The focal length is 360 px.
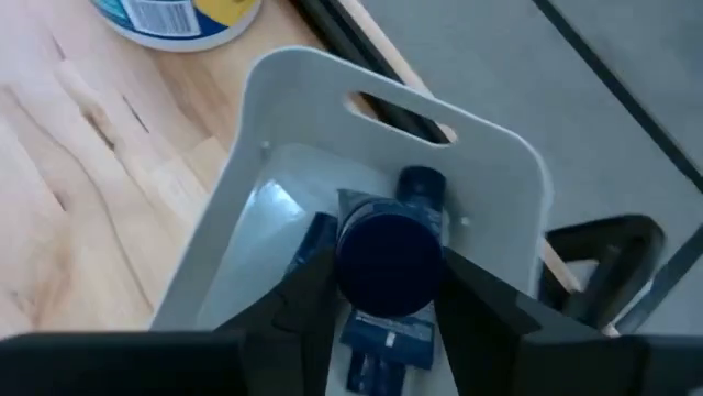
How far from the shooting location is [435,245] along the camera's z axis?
0.279 ft

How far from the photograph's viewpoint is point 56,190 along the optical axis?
19.4 cm

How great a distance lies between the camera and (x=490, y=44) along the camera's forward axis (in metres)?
1.410

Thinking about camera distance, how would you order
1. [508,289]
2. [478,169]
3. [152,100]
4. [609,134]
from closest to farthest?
[508,289]
[478,169]
[152,100]
[609,134]

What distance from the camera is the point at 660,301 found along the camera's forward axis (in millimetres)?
1261

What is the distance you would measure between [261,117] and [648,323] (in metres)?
1.577

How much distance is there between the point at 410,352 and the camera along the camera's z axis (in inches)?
6.79

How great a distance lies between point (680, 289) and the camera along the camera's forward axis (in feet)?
4.231

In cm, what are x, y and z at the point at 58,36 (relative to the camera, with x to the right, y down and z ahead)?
(-17.7, -9.9, 21.5)

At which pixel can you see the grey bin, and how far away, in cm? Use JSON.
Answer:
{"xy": [330, 110], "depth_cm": 18.3}

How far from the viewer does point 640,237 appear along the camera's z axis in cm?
21.2

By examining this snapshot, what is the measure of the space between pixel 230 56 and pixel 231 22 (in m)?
0.023

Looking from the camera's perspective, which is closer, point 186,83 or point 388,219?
point 388,219

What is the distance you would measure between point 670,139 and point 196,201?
1.904m

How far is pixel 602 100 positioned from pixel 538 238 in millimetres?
1659

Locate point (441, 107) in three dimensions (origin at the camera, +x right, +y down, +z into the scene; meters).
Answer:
(0.040, -0.041, 0.159)

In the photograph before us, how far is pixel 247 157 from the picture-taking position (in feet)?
0.596

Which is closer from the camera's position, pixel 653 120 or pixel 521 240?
pixel 521 240

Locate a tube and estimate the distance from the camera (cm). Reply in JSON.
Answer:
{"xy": [390, 263], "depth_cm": 8.5}
